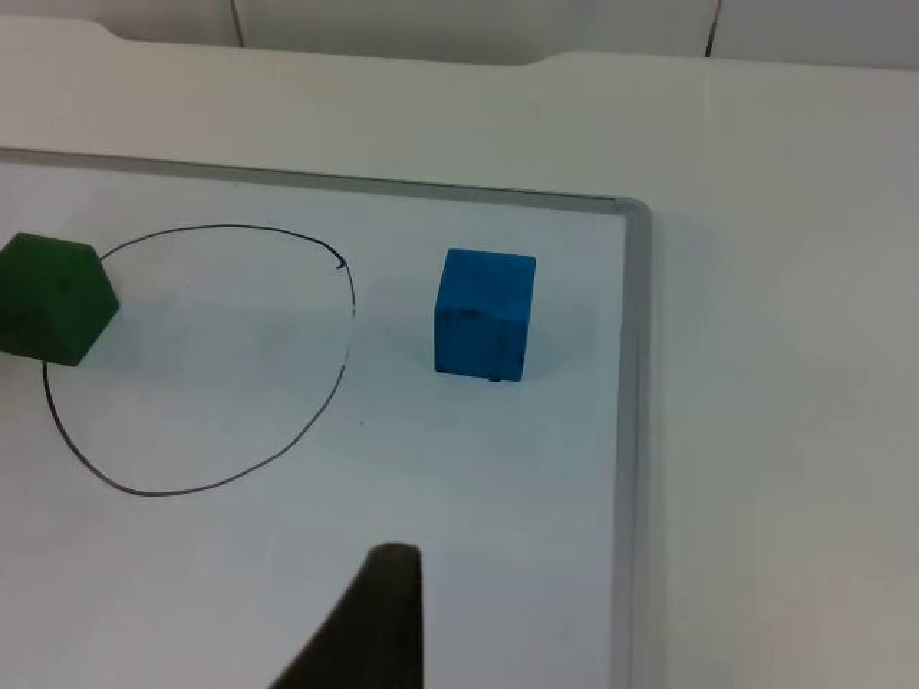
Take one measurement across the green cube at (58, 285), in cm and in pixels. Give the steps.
Actual span ≈ 6.8 cm
Opposite edges: (45, 359), (66, 242)
Apparent span = √((66 - 45)² + (359 - 242)²) = 119 px
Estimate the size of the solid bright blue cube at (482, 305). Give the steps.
Actual span ≈ 6.7 cm
Opposite edges: (475, 375), (489, 253)
Apparent span = √((489 - 475)² + (375 - 253)²) = 123 px
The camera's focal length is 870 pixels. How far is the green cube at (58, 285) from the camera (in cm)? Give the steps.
Depth = focal length · actual span / apparent span = 870 · 6.8 / 119 = 49.7 cm
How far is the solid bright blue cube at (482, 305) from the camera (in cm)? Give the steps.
Depth = focal length · actual span / apparent span = 870 · 6.7 / 123 = 47.4 cm
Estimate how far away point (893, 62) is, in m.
0.71
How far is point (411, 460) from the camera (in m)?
0.45
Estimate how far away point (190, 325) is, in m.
0.52
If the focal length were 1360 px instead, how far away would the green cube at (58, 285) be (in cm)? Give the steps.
Depth = focal length · actual span / apparent span = 1360 · 6.8 / 119 = 77.7 cm
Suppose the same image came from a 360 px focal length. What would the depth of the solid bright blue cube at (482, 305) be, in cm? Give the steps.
Depth = focal length · actual span / apparent span = 360 · 6.7 / 123 = 19.6 cm
